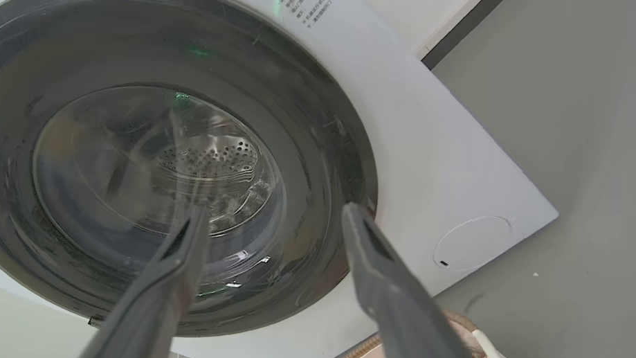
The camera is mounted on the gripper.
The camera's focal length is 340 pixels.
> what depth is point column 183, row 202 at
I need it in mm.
That's 474 mm.
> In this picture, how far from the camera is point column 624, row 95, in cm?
Maybe 58.8 cm.
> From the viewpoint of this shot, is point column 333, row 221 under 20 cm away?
No.
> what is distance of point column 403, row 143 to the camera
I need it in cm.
Looks like 41.6 cm.
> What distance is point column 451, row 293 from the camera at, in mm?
The camera is 619 mm from point column 451, row 293.
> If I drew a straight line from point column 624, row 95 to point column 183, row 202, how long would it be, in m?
I get 0.705 m.
